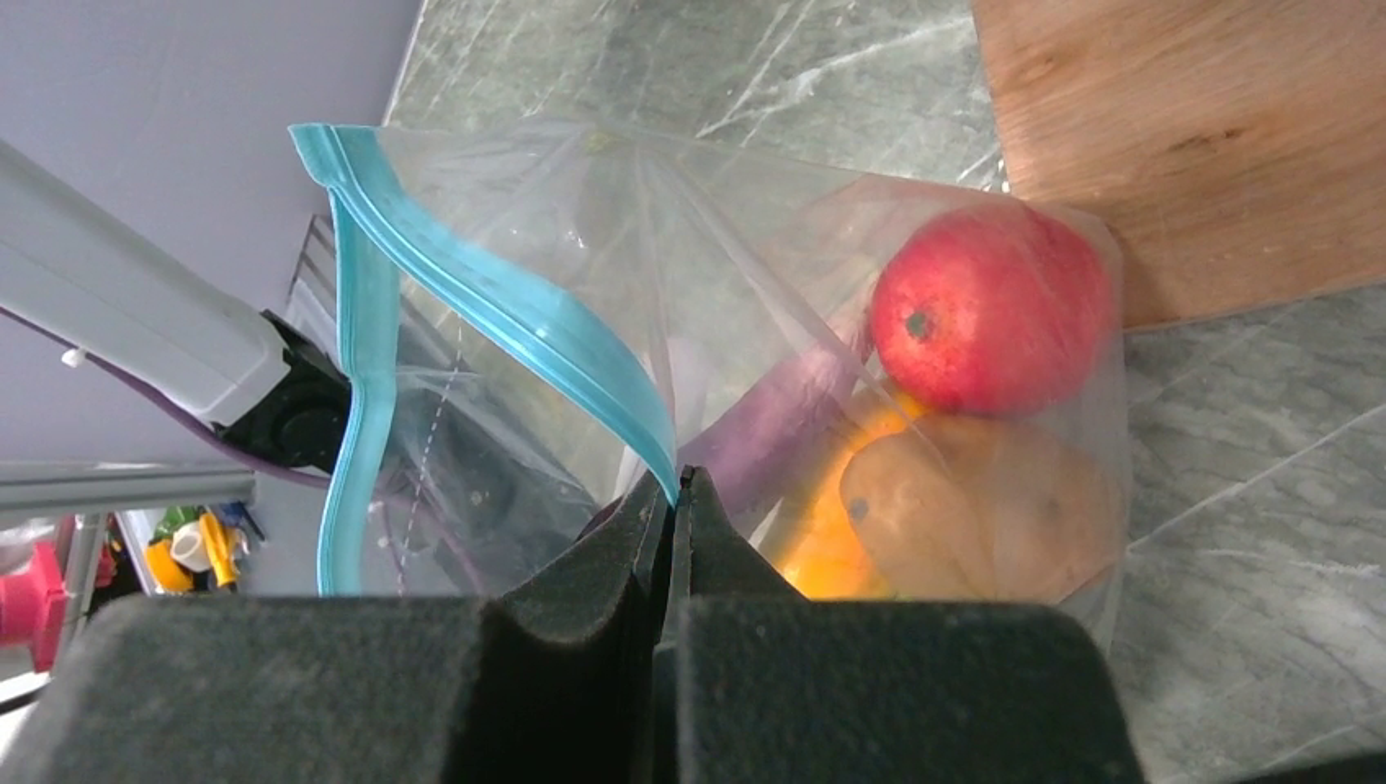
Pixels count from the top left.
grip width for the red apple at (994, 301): 0.083 metres
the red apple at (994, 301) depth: 0.226 metres
